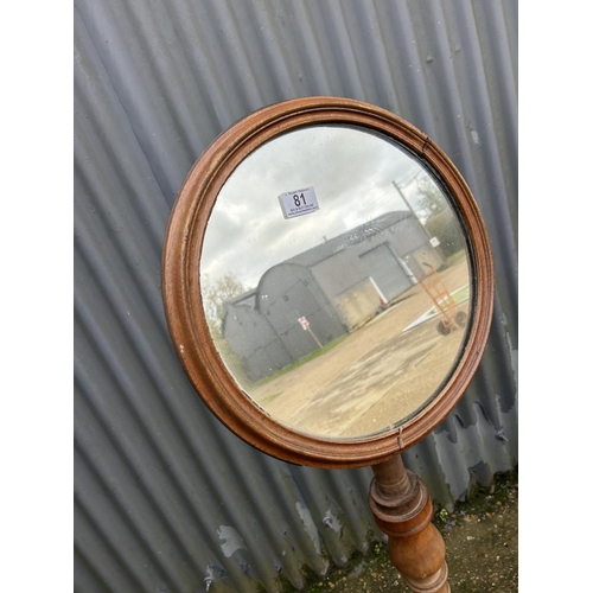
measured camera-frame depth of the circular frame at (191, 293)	70.7 cm
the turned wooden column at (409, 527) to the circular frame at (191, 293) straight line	39.7 cm
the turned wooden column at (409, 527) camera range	84.3 cm
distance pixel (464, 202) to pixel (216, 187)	32.0 cm
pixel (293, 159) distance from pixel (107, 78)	32.2 cm
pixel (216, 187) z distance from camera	72.1 cm
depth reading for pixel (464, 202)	85.7 cm
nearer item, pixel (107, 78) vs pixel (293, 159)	Pixel (293, 159)
